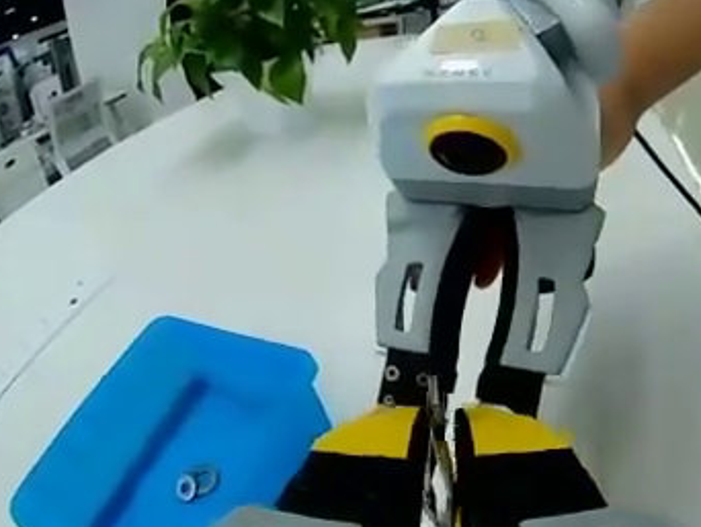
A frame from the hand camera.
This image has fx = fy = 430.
Relative to the point at 197,501, how far back does the point at 162,419 sit?
4.7 centimeters
What is the distance between the camera and the point at 76,185?
77.5 centimeters
Which has the lower depth value, the point at 693,294 or the point at 429,128?
The point at 429,128
camera to the point at 490,423 longer than camera to the point at 648,320? (Y/N)
N
